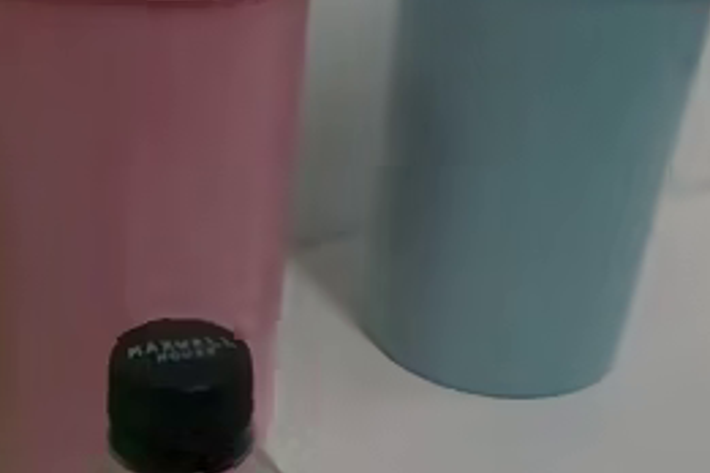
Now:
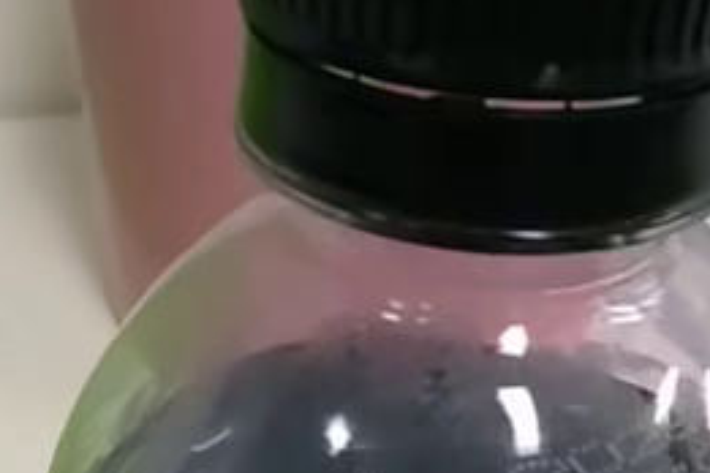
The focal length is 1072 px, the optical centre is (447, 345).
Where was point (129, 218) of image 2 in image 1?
out of view
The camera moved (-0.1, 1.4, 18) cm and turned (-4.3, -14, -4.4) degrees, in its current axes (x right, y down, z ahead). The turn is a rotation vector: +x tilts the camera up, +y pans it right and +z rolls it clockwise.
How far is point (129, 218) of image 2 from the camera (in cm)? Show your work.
Same point in image 1: out of view, so can't triangulate
Depth by eye ≈ 27.8 cm
